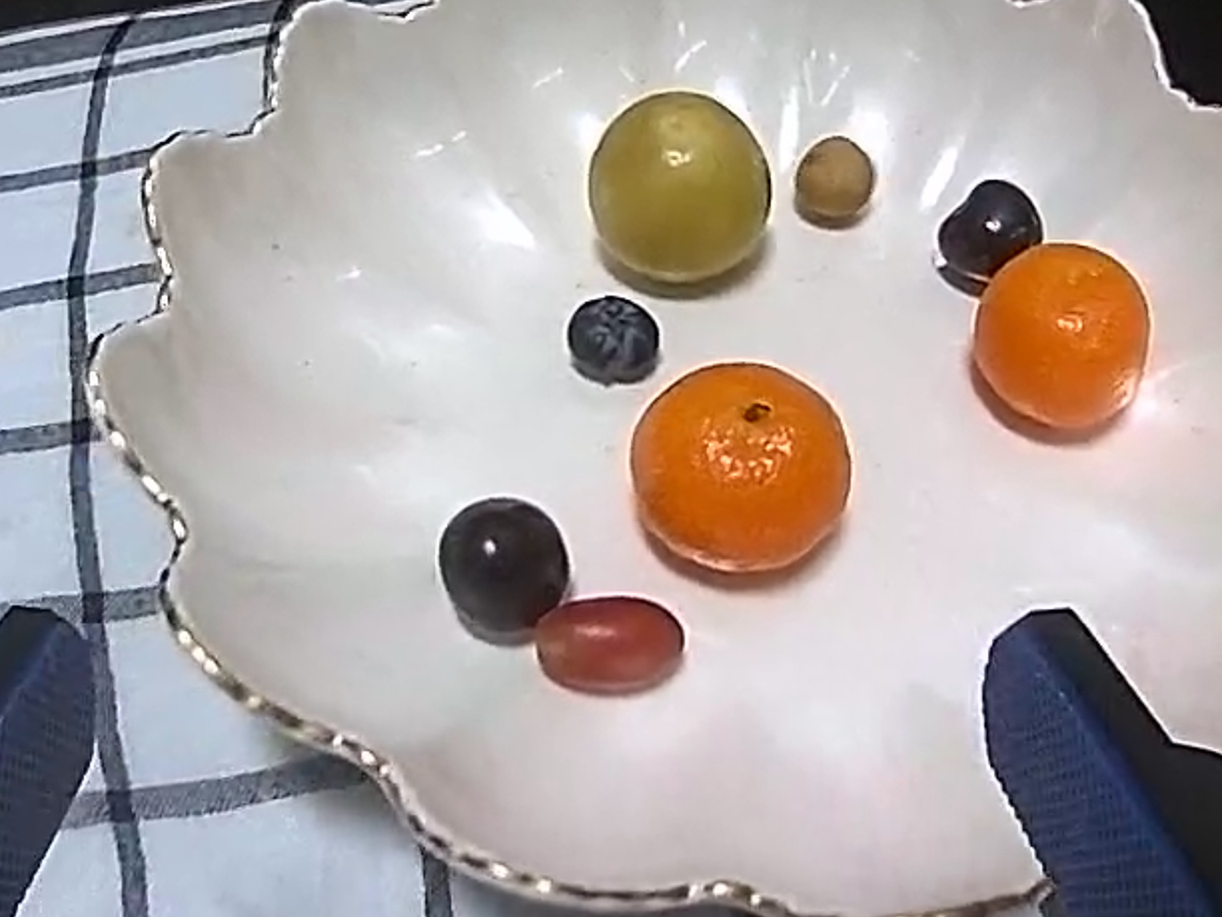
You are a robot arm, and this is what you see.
- What's the distance from my viewpoint to the blueberry @ (504, 556)?
- Looks like 24.5 cm.
- In the real world, how wide is the blueberry @ (504, 556)?
- Around 2.7 cm, I'd say.
- Please give distance of the blueberry @ (504, 556) from the white scalloped bowl @ (348, 358).
- Approximately 7.7 cm.
